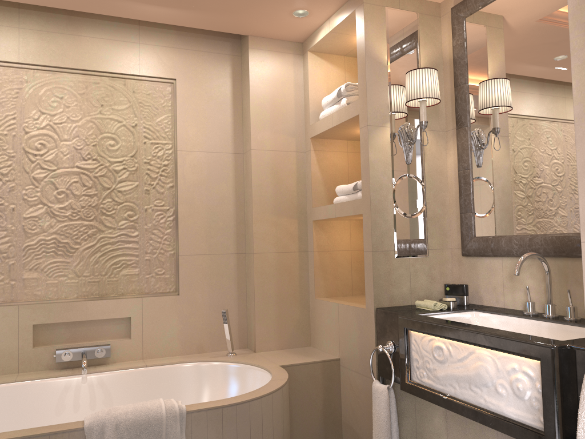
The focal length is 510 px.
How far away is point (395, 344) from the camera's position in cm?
237

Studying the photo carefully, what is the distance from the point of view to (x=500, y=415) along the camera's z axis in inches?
68.1

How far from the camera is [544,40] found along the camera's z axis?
2.16m

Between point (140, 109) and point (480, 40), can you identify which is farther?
point (140, 109)

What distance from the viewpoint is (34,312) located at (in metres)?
2.74

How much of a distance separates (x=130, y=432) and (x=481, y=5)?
2464 mm

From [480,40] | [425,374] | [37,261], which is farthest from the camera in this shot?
[37,261]

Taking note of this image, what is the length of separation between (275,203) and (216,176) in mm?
408

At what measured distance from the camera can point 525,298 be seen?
2.28m

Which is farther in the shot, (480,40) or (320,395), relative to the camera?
(320,395)

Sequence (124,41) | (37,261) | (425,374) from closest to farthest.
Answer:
1. (425,374)
2. (37,261)
3. (124,41)

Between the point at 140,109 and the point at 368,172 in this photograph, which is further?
the point at 140,109

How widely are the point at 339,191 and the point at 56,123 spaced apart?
5.43 feet

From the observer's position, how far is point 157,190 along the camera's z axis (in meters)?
3.06

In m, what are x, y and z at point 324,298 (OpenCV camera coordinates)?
(0.20, 0.49, 3.14)

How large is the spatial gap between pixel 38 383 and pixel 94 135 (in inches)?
54.5

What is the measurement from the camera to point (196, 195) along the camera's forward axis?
313 centimetres

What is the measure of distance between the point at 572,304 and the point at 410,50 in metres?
1.50

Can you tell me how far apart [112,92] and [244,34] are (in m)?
0.88

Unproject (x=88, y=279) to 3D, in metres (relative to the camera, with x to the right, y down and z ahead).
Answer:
(-1.16, 0.34, 2.88)

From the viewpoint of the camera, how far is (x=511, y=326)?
2186 mm

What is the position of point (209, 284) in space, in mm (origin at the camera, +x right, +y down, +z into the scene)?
(-513, 400, 3128)

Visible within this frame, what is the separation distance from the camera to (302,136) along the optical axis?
3.27 metres
